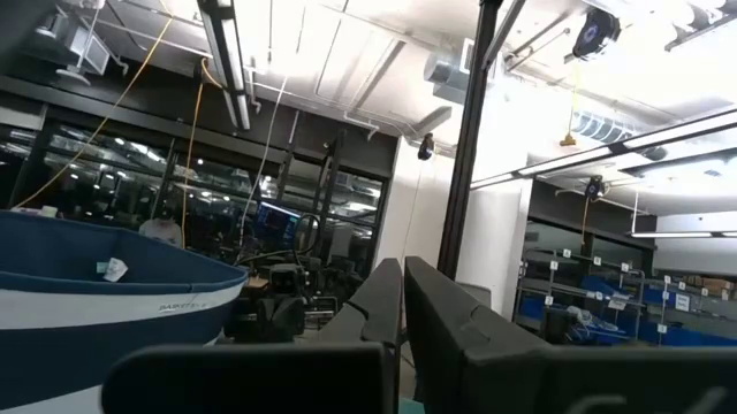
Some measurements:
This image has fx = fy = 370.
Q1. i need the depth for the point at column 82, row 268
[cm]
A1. 57 cm

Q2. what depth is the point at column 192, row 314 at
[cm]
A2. 43 cm

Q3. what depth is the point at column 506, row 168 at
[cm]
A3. 424 cm

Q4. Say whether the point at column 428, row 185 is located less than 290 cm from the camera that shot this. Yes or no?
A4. No

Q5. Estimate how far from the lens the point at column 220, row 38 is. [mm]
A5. 2441 mm

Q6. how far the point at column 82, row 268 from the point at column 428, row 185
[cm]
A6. 498 cm

